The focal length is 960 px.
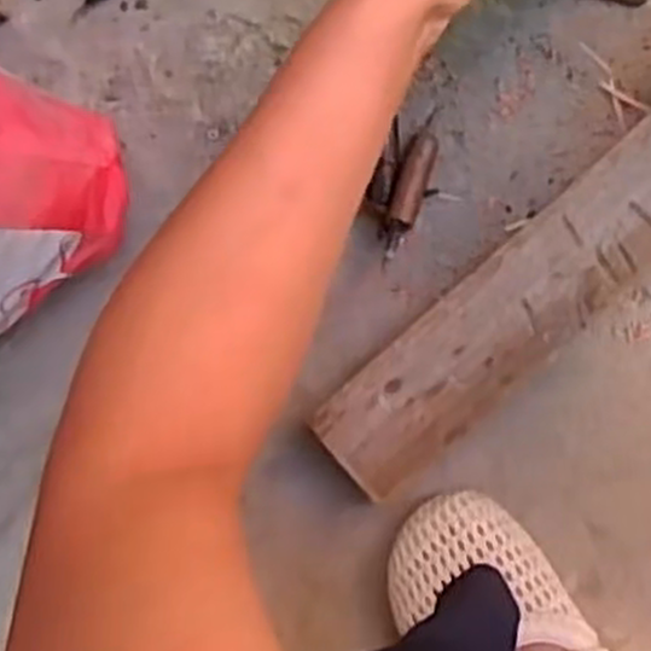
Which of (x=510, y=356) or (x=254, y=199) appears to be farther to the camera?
(x=510, y=356)

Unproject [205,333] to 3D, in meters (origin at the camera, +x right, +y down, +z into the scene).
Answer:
(-0.041, 0.002, 0.342)

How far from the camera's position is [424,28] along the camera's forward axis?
1.309ft

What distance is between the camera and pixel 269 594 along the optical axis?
665mm

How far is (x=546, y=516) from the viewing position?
2.080ft

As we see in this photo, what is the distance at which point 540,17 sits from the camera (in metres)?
0.599

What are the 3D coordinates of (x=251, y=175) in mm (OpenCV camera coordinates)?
(-28, -57, 361)

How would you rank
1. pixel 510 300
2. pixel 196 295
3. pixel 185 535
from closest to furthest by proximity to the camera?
1. pixel 185 535
2. pixel 196 295
3. pixel 510 300

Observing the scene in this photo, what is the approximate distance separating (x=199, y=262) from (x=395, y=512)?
0.357 m

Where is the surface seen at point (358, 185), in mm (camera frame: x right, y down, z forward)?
(13, -57, 384)

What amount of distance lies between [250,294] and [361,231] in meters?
0.296

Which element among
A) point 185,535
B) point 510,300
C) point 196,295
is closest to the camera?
point 185,535

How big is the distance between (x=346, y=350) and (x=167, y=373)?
0.312 meters

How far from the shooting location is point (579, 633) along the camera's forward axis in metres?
0.600

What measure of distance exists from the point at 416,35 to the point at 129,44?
1.030ft

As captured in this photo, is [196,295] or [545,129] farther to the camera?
[545,129]

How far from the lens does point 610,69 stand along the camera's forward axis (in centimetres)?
59.4

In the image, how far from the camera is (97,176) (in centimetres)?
57.7

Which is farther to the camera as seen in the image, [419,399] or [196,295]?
[419,399]

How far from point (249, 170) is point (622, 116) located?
0.332 metres

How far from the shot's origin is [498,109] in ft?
2.017

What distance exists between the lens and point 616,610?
24.96 inches

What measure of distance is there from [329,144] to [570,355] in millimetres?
306
